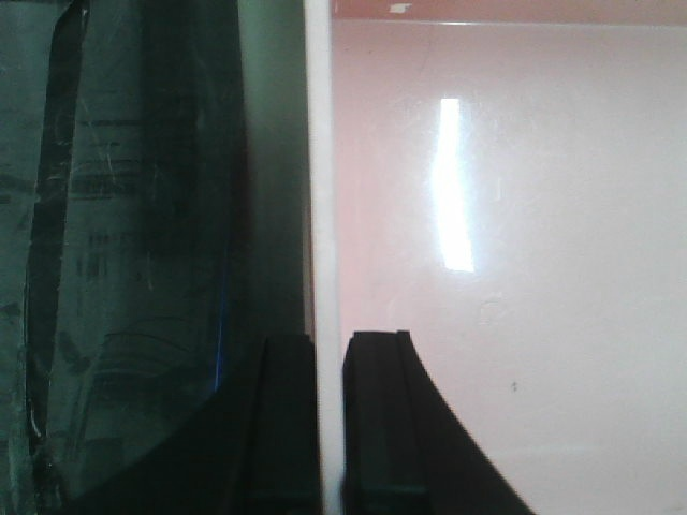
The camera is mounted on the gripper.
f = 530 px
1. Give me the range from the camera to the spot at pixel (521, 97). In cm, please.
20.7 centimetres
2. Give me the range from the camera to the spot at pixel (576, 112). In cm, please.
20.8 centimetres
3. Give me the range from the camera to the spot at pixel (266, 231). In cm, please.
27.0 centimetres
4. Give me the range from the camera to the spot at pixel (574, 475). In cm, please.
19.9 centimetres
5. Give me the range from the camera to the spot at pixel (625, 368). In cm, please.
20.1 centimetres
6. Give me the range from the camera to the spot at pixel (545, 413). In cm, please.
19.8 centimetres
